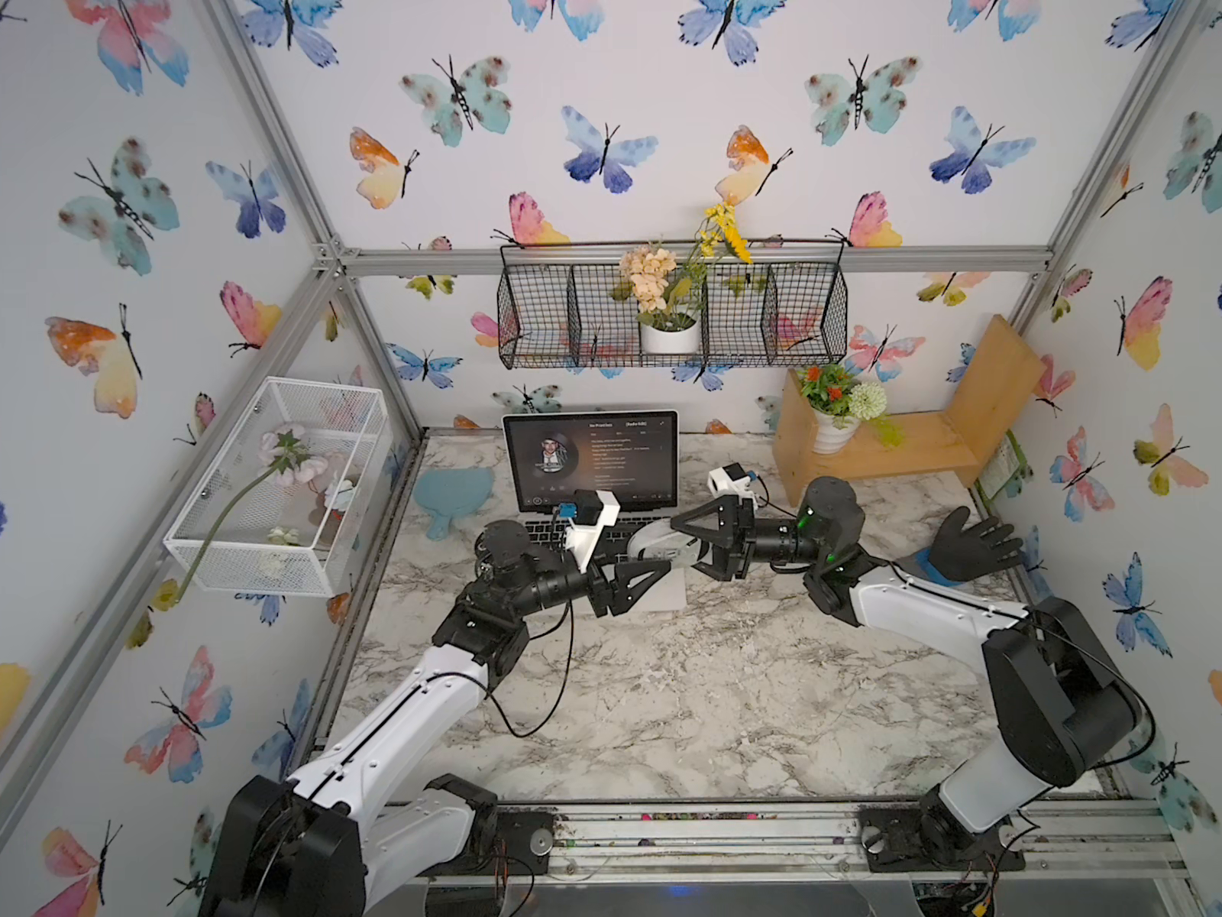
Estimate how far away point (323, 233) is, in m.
0.91
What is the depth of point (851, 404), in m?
0.97
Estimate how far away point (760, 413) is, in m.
1.21
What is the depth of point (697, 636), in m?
0.94
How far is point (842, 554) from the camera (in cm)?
69.7
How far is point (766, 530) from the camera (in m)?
0.71
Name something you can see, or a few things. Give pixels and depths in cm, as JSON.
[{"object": "pink artificial flower with stem", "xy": [284, 456], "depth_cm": 72.4}, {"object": "white ribbed flower pot", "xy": [827, 440], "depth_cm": 105.5}, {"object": "wooden desktop shelf", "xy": [876, 449], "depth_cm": 109.4}, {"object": "white pot with beige flowers", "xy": [666, 293], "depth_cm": 84.9}, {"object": "green artificial plant with flowers", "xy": [833, 389], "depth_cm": 97.6}]
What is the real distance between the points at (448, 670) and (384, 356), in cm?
77.3
